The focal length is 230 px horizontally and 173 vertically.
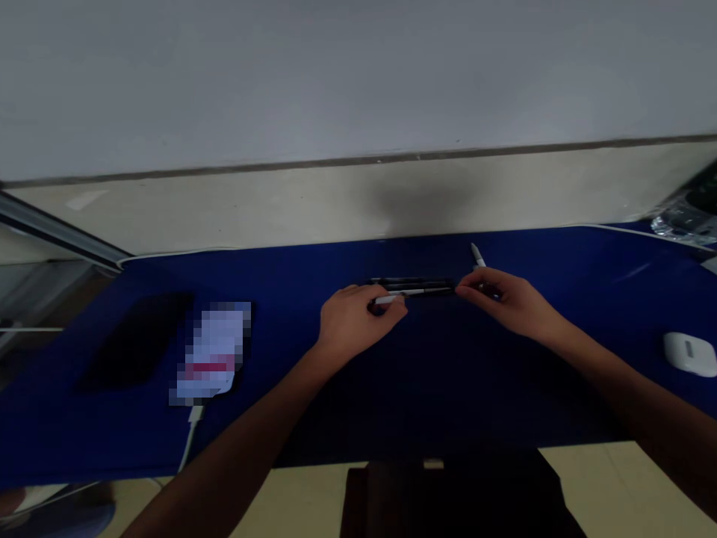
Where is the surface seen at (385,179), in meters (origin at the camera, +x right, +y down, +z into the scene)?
(0.041, -0.173, 0.339)

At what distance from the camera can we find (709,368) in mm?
191

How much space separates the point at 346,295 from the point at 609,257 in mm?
491

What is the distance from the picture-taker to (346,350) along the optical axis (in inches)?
10.50

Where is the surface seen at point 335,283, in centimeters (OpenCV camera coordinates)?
(-3.3, 3.1, 39.7)

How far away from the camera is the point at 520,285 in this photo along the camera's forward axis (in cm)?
23.0

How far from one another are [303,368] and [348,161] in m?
0.344

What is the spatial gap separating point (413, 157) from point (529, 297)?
284mm

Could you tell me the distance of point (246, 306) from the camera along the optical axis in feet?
1.353

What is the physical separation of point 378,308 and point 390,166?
259 millimetres

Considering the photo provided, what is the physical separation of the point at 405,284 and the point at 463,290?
0.372ft

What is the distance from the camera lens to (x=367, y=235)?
16.38 inches

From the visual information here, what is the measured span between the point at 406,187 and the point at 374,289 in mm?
209

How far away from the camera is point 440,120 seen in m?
0.291

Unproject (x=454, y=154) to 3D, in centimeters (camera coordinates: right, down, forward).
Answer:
(13.3, -20.9, 30.1)

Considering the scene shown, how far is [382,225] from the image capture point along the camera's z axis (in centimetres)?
39.9

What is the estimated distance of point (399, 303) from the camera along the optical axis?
0.269 metres

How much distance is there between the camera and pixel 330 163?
1.090 ft
